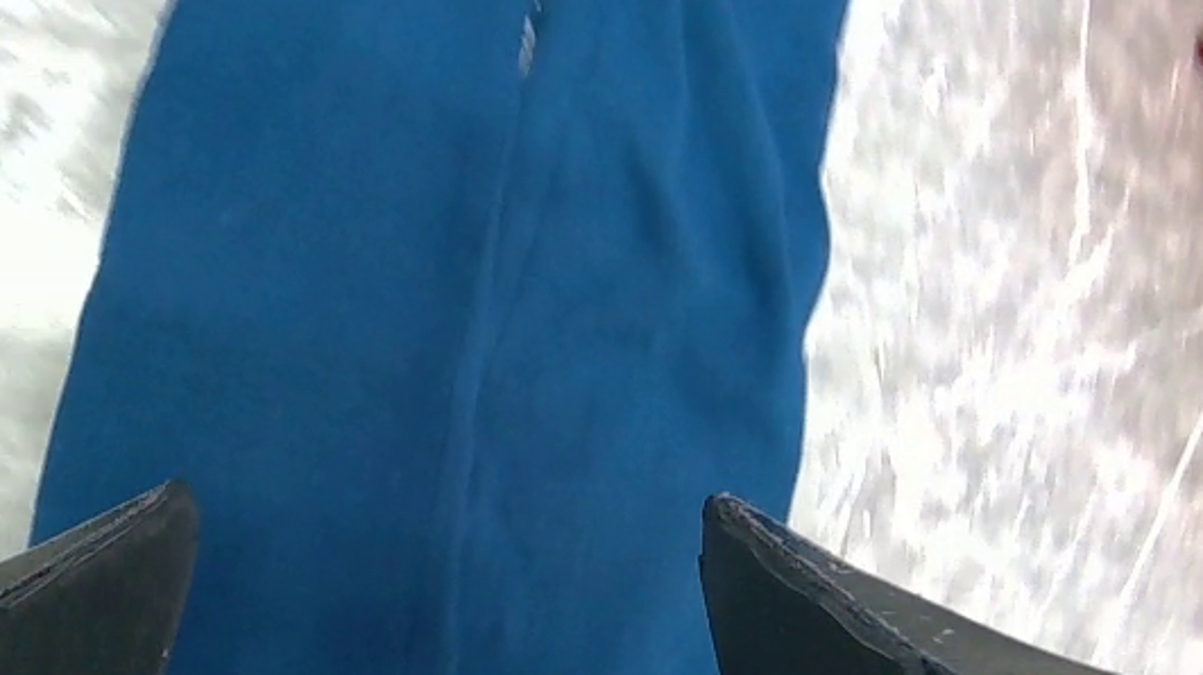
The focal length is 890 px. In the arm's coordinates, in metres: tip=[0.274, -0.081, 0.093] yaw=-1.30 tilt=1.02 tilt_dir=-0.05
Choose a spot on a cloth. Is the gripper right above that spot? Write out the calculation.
Cloth: at (461, 277)
Where the gripper would land: (328, 495)
Offset right in the picture ≈ 0.034 m
Offset up in the picture ≈ 0.056 m
Picture right, in the arm's axes = (cos(yaw), sin(yaw)) = (cos(-1.30), sin(-1.30)) = (0.267, -0.964)
Picture up, in the arm's axes = (-sin(yaw), cos(yaw)) = (0.964, 0.267)
Move = offset right * picture right + offset up * picture up = 0.034 * (0.267, -0.964) + 0.056 * (0.964, 0.267) = (0.063, -0.018) m
New position = tip + move = (0.274, -0.081) + (0.063, -0.018) = (0.337, -0.099) m
Distance to move = sqrt(0.063^2 + (-0.018)^2) = 0.066 m
Lined up (within 0.02 m)? 0.066 >= 0.02, so no
